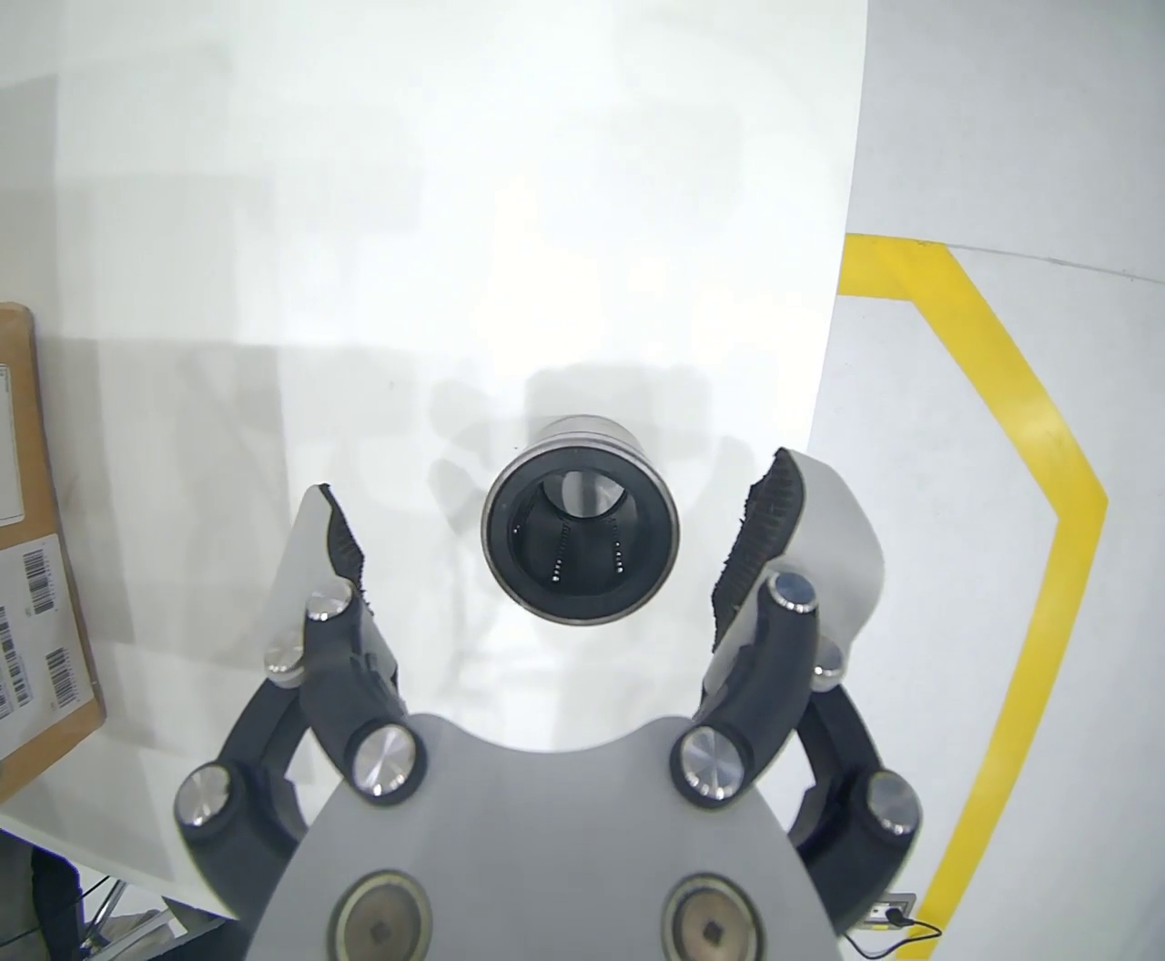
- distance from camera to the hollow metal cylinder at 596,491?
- It's roughly 17.3cm from the lens.
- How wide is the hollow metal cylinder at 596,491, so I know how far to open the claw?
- The hollow metal cylinder at 596,491: about 4.9cm.
